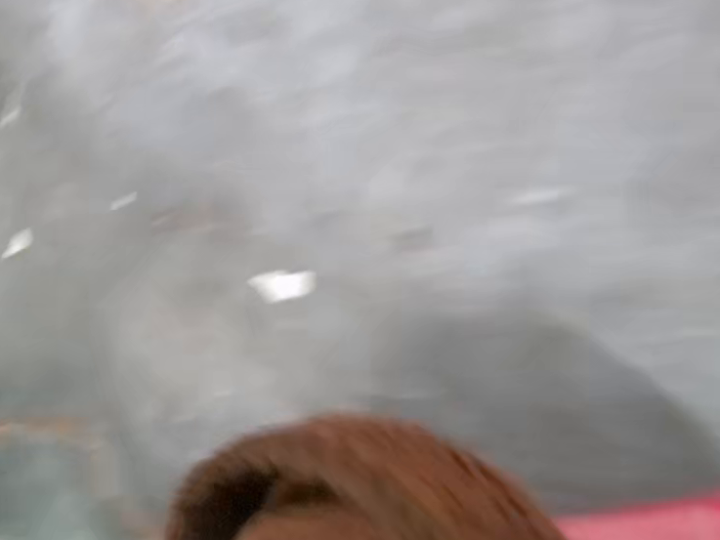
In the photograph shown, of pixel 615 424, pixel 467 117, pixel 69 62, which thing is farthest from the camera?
pixel 69 62

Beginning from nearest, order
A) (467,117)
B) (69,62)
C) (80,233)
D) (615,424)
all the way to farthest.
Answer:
(615,424) < (467,117) < (80,233) < (69,62)

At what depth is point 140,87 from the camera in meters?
0.185

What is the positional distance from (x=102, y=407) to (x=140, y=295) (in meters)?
0.030

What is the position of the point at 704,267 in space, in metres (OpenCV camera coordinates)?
(0.047, 0.001, 0.098)

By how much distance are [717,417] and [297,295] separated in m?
0.077

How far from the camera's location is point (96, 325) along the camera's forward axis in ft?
0.572

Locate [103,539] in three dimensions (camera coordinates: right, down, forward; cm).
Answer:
(-6.6, 6.4, 15.4)

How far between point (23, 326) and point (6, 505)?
0.170 feet

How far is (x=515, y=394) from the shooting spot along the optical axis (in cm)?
10.8

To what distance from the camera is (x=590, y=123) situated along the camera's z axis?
113 mm

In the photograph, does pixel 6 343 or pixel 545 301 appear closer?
pixel 545 301

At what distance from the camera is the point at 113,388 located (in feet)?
0.540

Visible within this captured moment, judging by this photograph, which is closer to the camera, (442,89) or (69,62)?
(442,89)

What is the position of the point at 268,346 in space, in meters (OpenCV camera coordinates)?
(-0.020, 0.016, 0.139)

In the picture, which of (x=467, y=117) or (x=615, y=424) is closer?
(x=615, y=424)

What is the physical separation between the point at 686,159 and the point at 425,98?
0.154 feet

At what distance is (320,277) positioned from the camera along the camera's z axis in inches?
5.33

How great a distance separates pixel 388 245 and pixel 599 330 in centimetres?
4.2

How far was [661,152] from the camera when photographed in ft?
0.347

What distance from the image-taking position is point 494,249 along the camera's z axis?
4.57 inches

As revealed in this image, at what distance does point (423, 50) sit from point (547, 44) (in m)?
0.024

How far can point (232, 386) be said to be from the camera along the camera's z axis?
142 mm
